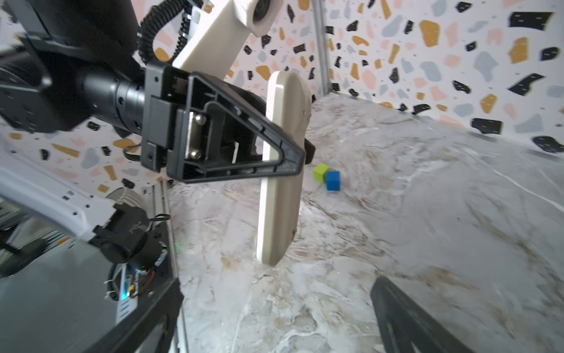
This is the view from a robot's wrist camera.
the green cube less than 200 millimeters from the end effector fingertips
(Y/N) N
